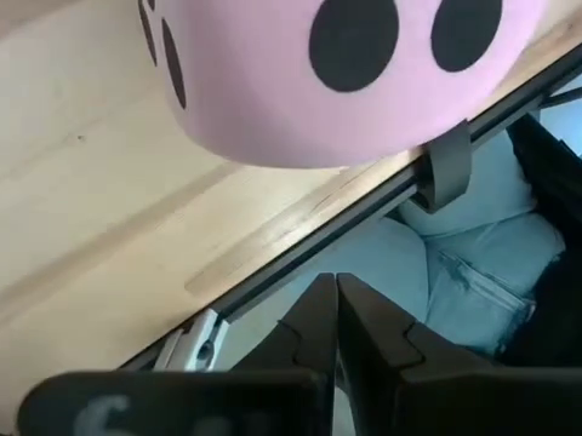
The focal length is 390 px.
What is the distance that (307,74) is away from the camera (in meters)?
0.065

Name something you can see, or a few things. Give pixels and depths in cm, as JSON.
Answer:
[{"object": "die", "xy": [336, 73], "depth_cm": 6.6}]

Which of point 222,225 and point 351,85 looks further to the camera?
point 222,225

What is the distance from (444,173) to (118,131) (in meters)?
0.161

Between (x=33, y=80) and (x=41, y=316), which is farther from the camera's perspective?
(x=41, y=316)

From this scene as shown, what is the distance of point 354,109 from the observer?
0.237ft

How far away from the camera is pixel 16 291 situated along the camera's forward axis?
0.151 m

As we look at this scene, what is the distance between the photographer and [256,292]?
21.1 centimetres

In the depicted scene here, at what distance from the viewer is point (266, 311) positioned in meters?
0.220

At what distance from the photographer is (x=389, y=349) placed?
6.4cm

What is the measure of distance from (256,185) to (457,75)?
10.6 cm

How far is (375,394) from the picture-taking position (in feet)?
0.229

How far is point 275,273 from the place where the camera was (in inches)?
8.22

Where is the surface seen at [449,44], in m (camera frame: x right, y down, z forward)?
(0.030, -0.033, 0.073)

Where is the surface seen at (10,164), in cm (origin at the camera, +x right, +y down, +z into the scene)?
(-8.9, -1.7, 12.6)

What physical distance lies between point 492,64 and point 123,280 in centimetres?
15.6

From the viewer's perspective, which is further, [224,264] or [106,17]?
[224,264]

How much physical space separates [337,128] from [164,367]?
0.159m
